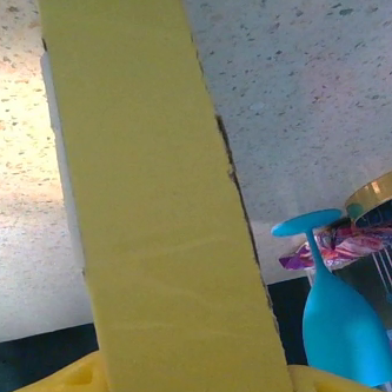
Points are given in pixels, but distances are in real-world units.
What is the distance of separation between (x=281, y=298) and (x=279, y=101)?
777 mm

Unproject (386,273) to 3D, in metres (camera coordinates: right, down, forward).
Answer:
(0.337, 0.137, 0.795)

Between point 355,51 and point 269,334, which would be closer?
point 269,334

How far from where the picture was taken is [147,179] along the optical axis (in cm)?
8.2

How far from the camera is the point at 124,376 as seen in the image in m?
0.072

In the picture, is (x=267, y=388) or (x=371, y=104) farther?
(x=371, y=104)

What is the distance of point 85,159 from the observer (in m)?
0.082

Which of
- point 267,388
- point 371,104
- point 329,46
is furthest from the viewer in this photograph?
point 371,104

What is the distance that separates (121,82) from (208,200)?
28 mm

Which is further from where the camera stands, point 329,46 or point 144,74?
point 329,46

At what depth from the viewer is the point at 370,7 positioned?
17.8 centimetres

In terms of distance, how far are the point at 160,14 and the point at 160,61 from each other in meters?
0.011

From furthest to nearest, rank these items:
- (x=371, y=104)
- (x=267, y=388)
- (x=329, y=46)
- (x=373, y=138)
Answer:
(x=373, y=138)
(x=371, y=104)
(x=329, y=46)
(x=267, y=388)

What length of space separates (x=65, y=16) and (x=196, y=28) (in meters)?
0.084

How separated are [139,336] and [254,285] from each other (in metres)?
0.021

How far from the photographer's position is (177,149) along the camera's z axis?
8.4 centimetres

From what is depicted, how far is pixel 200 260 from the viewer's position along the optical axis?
3.09 inches

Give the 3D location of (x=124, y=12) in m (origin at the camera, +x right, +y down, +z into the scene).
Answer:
(-0.014, -0.036, 0.092)

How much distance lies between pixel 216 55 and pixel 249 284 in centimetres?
12.7

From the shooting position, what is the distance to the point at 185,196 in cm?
8.2

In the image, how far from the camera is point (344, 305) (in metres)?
0.425

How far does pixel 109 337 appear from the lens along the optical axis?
0.074 m

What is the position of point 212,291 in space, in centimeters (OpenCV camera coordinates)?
(0.3, 1.6, 7.7)
